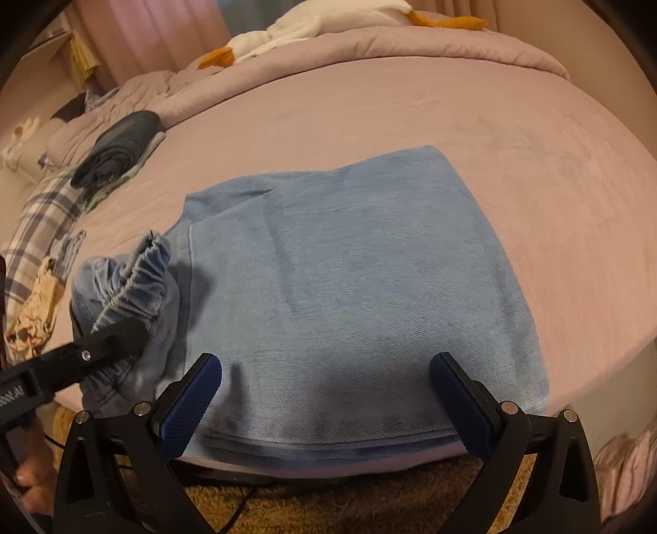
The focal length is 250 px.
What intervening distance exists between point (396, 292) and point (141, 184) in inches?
18.50

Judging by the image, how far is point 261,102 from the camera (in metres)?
0.379

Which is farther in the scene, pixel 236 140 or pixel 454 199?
pixel 236 140

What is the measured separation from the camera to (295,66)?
0.434m

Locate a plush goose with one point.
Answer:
(312, 25)

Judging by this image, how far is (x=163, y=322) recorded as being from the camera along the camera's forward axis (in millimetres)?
132

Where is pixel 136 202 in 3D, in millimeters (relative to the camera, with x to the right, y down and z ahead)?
(-303, -127, 311)

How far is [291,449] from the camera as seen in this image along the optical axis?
4.05 inches

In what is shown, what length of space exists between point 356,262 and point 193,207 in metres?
0.148

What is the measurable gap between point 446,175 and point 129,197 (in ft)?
1.582

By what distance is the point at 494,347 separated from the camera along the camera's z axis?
10.4 centimetres

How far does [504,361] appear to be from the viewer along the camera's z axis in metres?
0.099

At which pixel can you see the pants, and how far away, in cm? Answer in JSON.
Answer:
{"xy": [361, 279], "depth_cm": 14.3}

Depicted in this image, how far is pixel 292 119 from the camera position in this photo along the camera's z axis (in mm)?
289

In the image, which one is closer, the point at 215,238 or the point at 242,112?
the point at 215,238

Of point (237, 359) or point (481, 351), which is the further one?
point (237, 359)

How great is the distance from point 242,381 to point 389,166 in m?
0.179

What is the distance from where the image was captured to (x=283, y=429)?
4.27 inches

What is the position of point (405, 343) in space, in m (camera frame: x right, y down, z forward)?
(0.039, 0.030, 0.118)
